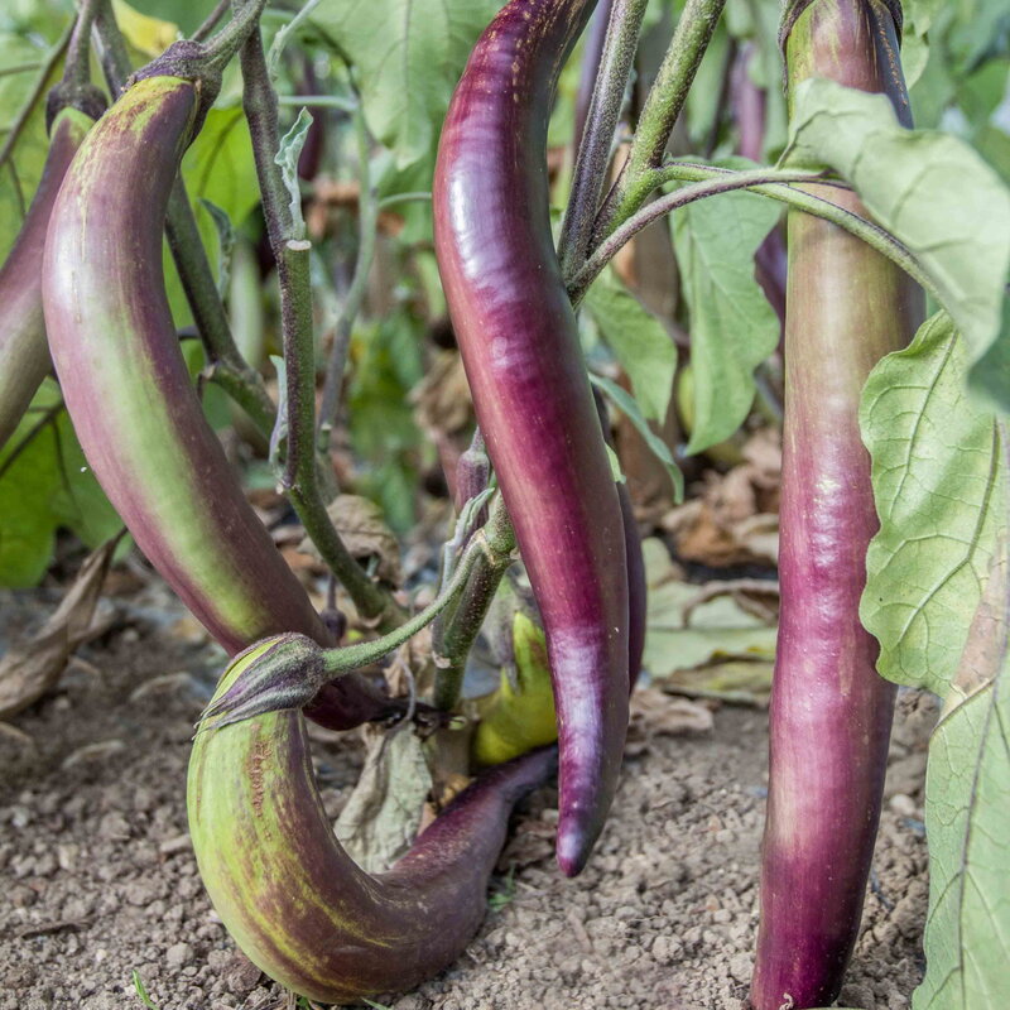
So how far away from us is the point at 8,220 in this picture, in m?
Answer:
0.906
How far is the point at 554,398 located from the point at 576,602, in m?
Answer:
0.072
Camera distance of the green leaf at 928,506, in m?
Answer:
0.608
Of the point at 554,398 and the eggplant stem at 302,342, which lies nearer to the camera?
Answer:
point at 554,398
What is the depth value of the green and purple eggplant at 158,389, in m?
Answer:
0.623
Could you estimate how far the point at 576,602 is from the camera, in m?
Answer:
0.610
From where this photo was taken, how far away is the point at 902,583, in m?
Answer:
0.607
